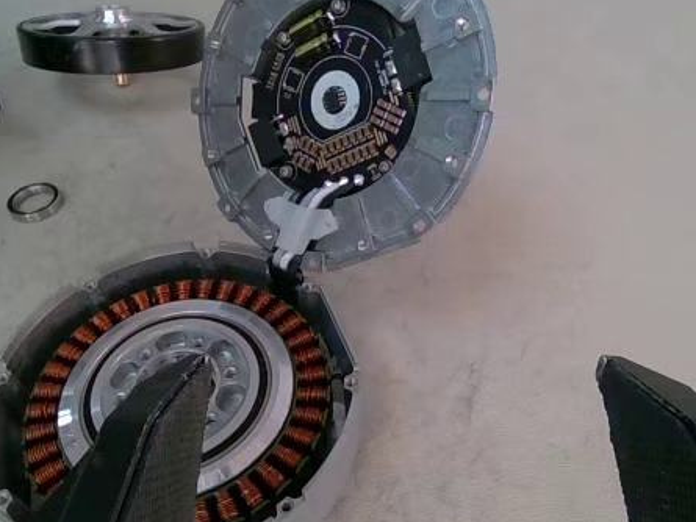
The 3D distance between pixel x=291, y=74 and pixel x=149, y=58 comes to 0.125 meters.
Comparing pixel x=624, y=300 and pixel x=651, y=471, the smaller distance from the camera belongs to pixel x=651, y=471.
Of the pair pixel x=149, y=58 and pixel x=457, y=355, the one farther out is pixel x=149, y=58.
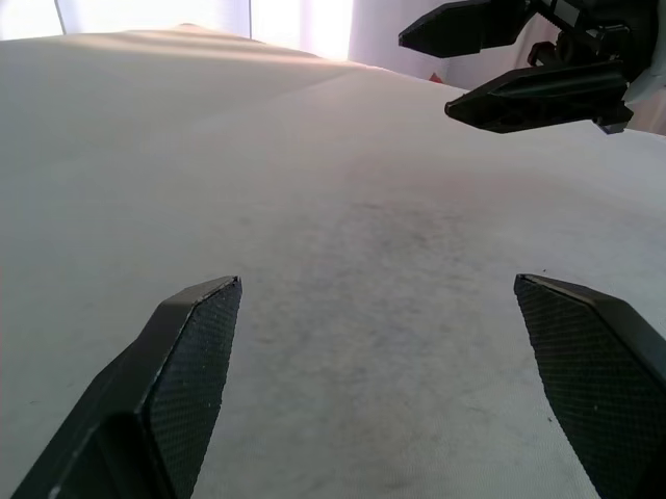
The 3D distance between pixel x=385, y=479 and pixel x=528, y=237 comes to 0.205 meters.
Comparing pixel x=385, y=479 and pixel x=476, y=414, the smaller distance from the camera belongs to pixel x=385, y=479.
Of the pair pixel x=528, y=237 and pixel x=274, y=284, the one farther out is pixel x=528, y=237.
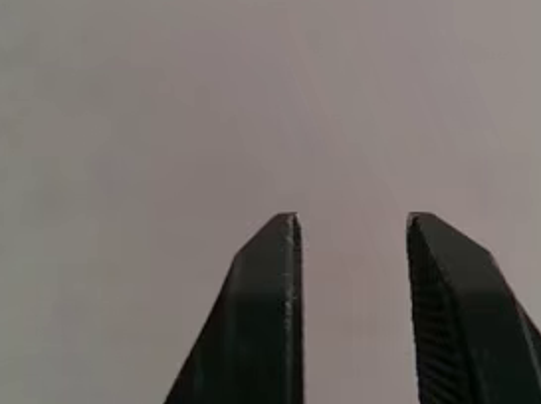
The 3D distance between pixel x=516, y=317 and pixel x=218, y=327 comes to 0.029 meters.
